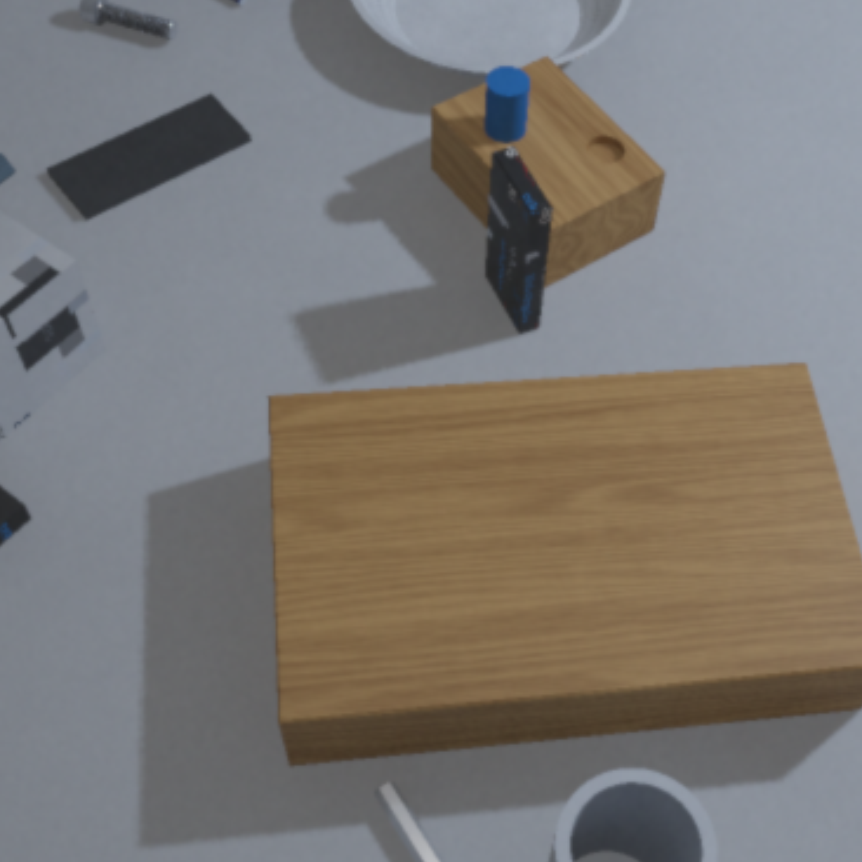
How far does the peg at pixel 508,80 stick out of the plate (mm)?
Approximately 22 millimeters
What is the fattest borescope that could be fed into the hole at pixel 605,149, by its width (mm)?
Approximately 15 millimeters
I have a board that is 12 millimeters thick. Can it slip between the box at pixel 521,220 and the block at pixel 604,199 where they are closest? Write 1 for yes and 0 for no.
0
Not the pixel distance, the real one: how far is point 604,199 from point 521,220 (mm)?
Approximately 52 millimeters
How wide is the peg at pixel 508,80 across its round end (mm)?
Approximately 16 millimeters
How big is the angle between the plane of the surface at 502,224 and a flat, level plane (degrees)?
Approximately 90 degrees
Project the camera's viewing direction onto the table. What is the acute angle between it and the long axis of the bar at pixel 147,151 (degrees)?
Approximately 53 degrees
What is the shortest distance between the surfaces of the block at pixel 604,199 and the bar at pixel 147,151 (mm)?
Approximately 73 millimeters
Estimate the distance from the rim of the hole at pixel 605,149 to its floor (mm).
Approximately 4 millimeters
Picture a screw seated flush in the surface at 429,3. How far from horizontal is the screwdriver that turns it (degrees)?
Approximately 90 degrees
